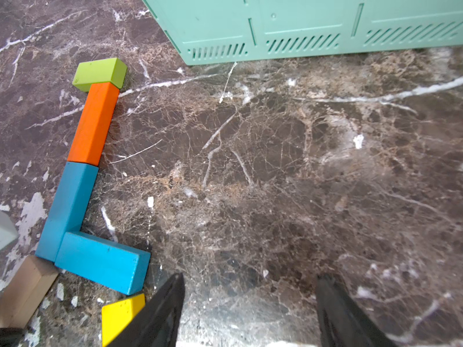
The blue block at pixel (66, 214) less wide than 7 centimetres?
Yes

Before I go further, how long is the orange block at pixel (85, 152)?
8.8 centimetres

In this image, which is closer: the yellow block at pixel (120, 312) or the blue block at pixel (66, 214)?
The yellow block

